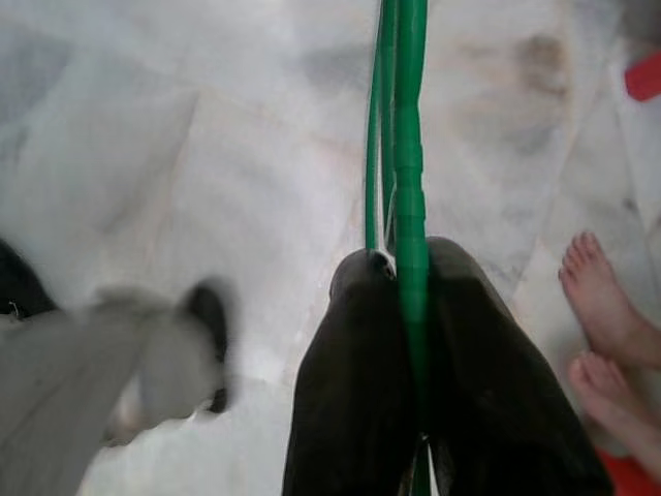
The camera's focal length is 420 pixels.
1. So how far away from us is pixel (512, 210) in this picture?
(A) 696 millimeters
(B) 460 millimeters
A
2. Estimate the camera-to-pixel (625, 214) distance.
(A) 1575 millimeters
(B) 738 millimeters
B
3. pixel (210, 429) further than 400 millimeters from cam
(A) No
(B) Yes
B
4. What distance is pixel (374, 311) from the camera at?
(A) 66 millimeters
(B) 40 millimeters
A
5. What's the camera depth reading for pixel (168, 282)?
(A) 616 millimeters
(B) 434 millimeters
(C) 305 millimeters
A
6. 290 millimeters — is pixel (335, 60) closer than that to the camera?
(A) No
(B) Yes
A
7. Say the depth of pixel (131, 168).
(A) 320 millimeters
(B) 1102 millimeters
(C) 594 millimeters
C
